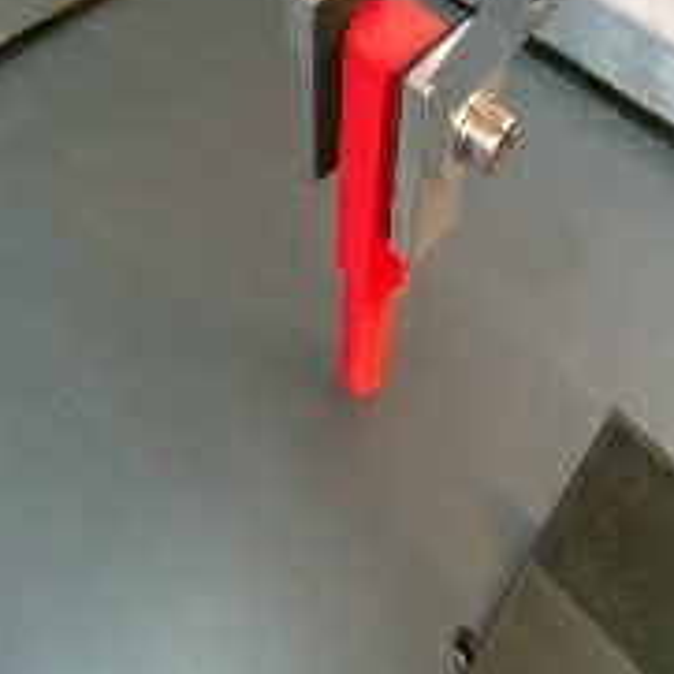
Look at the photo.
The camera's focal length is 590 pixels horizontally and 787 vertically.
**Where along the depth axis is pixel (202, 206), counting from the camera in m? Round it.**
0.23 m

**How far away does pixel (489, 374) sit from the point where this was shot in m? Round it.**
0.21 m

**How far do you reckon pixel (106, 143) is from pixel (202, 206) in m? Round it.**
0.05 m

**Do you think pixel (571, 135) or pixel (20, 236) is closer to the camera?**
pixel (20, 236)

